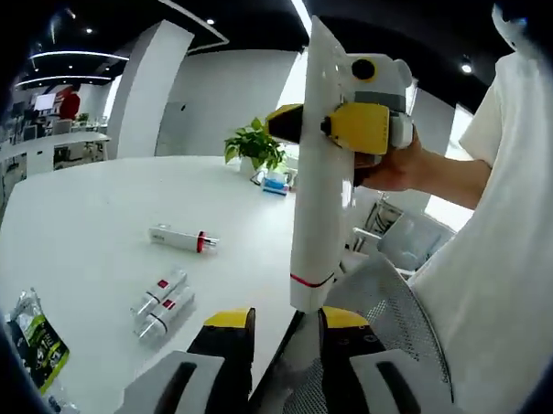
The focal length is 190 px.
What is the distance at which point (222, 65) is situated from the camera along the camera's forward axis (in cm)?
250.4

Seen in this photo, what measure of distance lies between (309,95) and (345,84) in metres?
0.104

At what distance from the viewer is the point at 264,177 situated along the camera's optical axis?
1.031 m

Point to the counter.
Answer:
(92, 226)

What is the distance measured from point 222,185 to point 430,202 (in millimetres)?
2547

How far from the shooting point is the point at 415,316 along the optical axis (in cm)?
13.7

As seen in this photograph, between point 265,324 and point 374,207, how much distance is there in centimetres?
223.9

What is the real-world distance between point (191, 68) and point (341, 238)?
396.3 centimetres

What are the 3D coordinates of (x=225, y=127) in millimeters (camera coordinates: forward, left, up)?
(2691, 773, 1211)

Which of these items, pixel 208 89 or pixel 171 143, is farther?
pixel 171 143

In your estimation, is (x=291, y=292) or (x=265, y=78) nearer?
(x=291, y=292)

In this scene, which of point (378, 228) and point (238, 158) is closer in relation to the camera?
point (238, 158)

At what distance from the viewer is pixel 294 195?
43.18 inches

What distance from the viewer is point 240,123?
263.1 cm

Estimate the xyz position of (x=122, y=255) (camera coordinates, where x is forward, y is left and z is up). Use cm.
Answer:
(28.1, 30.4, -8.8)

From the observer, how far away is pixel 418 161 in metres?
0.175

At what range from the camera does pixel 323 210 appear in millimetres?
101

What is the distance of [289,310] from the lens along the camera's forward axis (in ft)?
0.993
